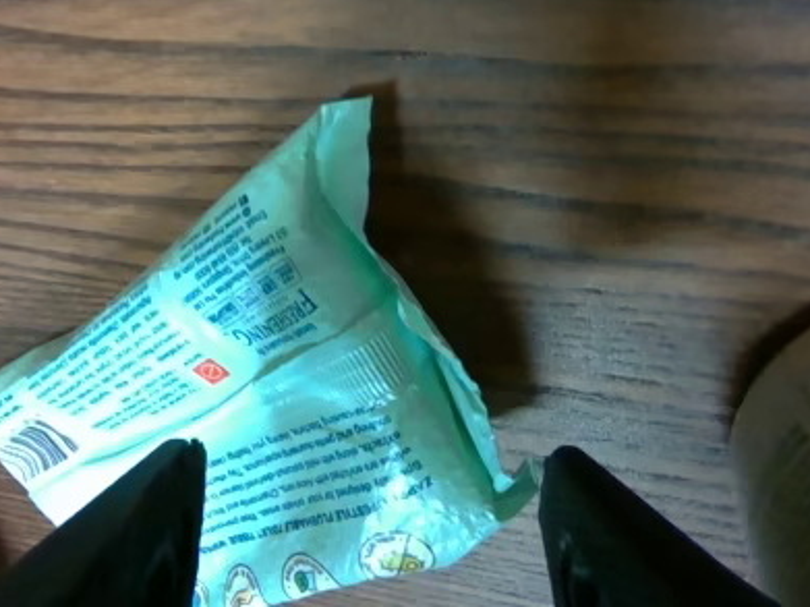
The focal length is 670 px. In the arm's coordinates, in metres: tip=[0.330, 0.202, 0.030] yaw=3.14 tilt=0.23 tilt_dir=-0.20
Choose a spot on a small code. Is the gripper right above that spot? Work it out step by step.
Small code: pixel (40, 448)
Where the gripper would land: (396, 418)
Gap right in the picture: about -0.080 m
Gap up in the picture: about -0.030 m
Picture right, in the arm's axes = (cos(yaw), sin(yaw)) = (cos(3.14), sin(3.14)) = (-1.000, 0.002)
Picture up, in the arm's axes = (-sin(yaw), cos(yaw)) = (-0.002, -1.000)
Move = gap right * picture right + gap up * picture up = -0.080 * (-1.000, 0.002) + (-0.030) * (-0.002, -1.000) = (0.080, 0.030) m
Target = tip + move = (0.330, 0.202) + (0.080, 0.030) = (0.410, 0.232) m
Length of the move = sqrt(0.080^2 + 0.030^2) = 0.085 m
Lined up (within 0.02 m)? 0.085 >= 0.02, so no
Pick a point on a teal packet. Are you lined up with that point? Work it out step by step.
Teal packet: pixel (266, 351)
Where the gripper would land: (396, 418)
Gap right in the picture: about -0.023 m
Gap up in the picture: about 0.006 m
Picture right, in the arm's axes = (cos(yaw), sin(yaw)) = (cos(3.14), sin(3.14)) = (-1.000, 0.002)
Picture up, in the arm's axes = (-sin(yaw), cos(yaw)) = (-0.002, -1.000)
Move = gap right * picture right + gap up * picture up = -0.023 * (-1.000, 0.002) + 0.006 * (-0.002, -1.000) = (0.023, -0.006) m
Target = tip + move = (0.330, 0.202) + (0.023, -0.006) = (0.353, 0.196) m
Length of the move = sqrt(0.023^2 + (-0.006)^2) = 0.024 m
Lined up (within 0.02 m)? 0.024 >= 0.02, so no
